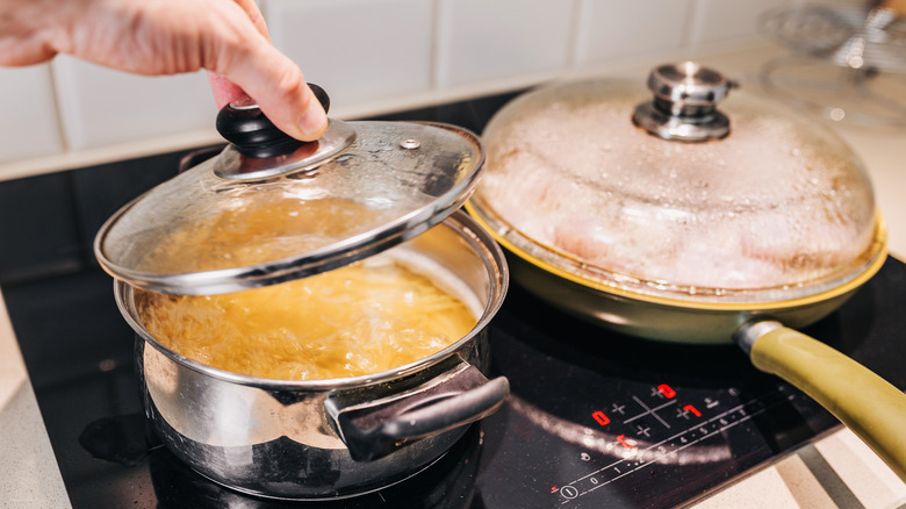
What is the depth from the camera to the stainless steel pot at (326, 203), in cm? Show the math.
Edge pixels: (99, 265), (508, 267)
Real size across the view ≈ 24.2 cm
Size in pixels = √((508 - 99)² + (267 - 265)²) = 409 px
Focal length ≈ 780 px
Distance = focal length × real size / size in pixels = 780 × 24.2 / 409 = 46.2 cm
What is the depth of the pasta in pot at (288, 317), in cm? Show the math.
Edge pixels: (168, 349), (466, 306)
Real size across the view ≈ 22.3 cm
Size in pixels = √((466 - 168)² + (349 - 306)²) = 301 px
Distance = focal length × real size / size in pixels = 780 × 22.3 / 301 = 57.8 cm
